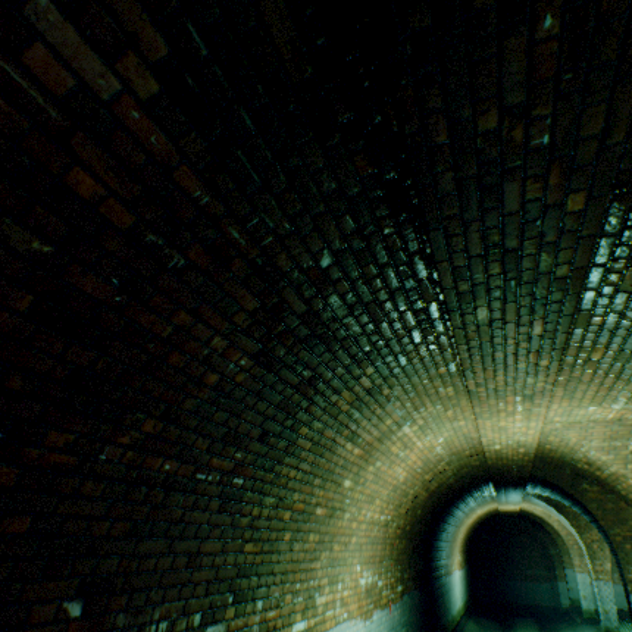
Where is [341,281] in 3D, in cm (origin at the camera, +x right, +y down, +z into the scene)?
(15, -19, 277)

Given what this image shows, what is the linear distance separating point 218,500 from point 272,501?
0.82m

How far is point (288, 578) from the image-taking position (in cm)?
435

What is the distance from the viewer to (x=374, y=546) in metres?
7.06

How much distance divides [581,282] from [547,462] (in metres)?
7.31

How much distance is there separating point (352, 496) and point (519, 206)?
4.36m

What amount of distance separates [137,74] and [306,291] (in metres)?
1.43

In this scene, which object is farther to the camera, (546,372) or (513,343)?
(546,372)

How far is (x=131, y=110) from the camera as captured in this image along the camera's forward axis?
158cm

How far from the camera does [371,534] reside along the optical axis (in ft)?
22.4

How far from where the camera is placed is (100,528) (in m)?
2.34

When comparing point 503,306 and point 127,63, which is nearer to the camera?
point 127,63

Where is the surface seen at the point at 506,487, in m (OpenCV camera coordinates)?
(5.12, 4.63, 12.29)

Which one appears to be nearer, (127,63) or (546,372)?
(127,63)

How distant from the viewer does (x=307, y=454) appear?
4.13 metres

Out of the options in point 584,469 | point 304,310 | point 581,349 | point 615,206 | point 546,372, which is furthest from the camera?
point 584,469

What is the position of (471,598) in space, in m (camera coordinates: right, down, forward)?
(7.83, 14.29, 22.72)

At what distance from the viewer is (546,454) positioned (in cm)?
822

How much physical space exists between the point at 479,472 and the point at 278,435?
326 inches

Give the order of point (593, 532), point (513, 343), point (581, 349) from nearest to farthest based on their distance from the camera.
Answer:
point (513, 343) < point (581, 349) < point (593, 532)

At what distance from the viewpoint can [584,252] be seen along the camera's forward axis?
2.53 meters

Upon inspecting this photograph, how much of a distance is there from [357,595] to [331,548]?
4.99 ft

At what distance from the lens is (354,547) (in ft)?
20.3
